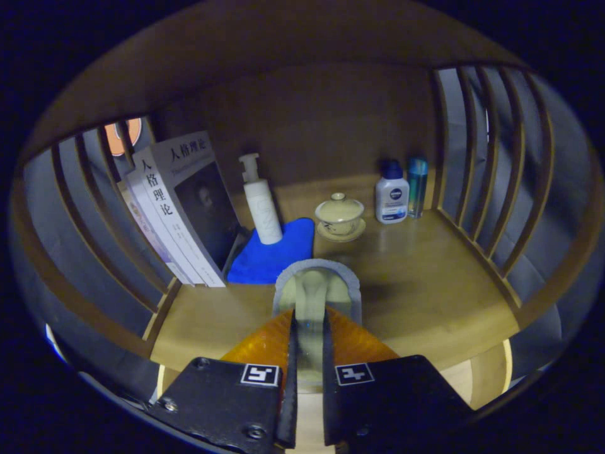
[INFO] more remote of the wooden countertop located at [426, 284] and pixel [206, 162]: Pixel [206, 162].
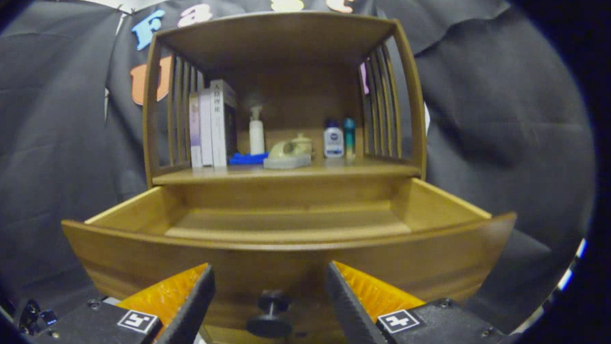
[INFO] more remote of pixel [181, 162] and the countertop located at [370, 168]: Pixel [181, 162].
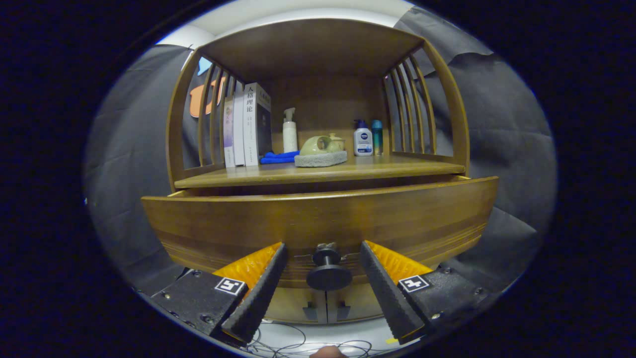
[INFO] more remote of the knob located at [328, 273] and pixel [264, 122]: Pixel [264, 122].
